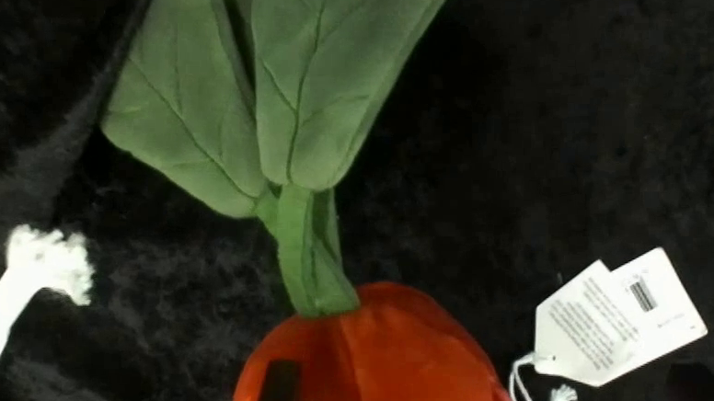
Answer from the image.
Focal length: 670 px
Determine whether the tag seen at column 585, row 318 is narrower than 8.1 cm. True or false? true
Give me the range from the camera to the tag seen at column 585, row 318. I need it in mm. Looks like 227 mm.
